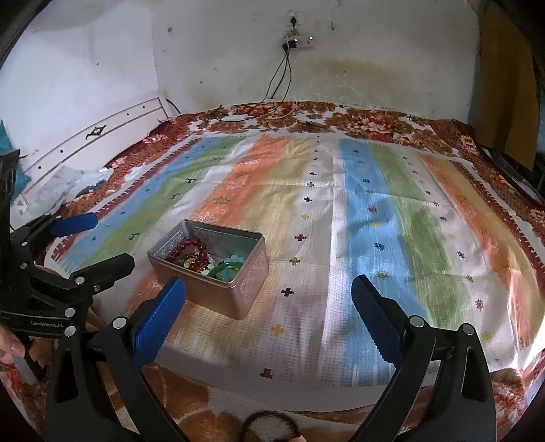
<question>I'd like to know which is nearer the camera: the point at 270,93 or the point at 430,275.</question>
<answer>the point at 430,275</answer>
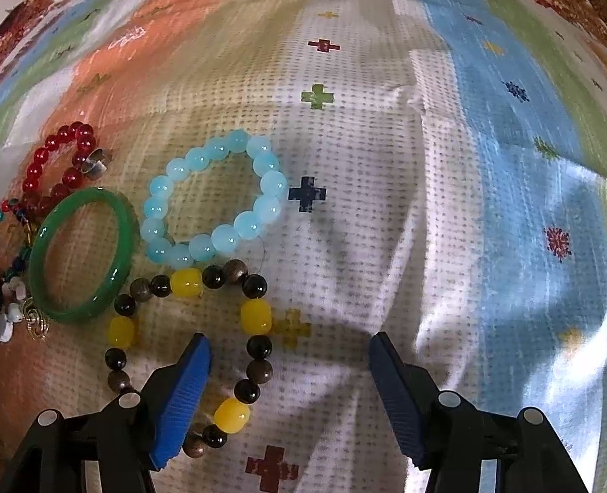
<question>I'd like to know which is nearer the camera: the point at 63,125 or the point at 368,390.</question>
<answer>the point at 368,390</answer>
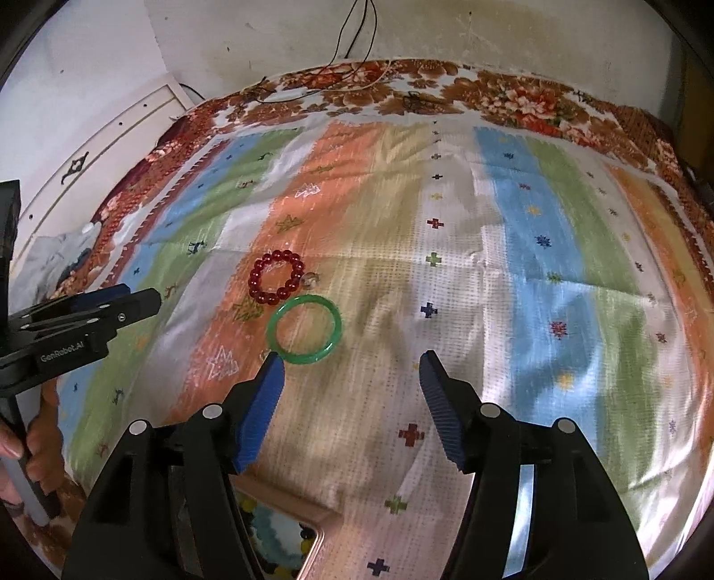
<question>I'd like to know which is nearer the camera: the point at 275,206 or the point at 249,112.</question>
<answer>the point at 275,206</answer>
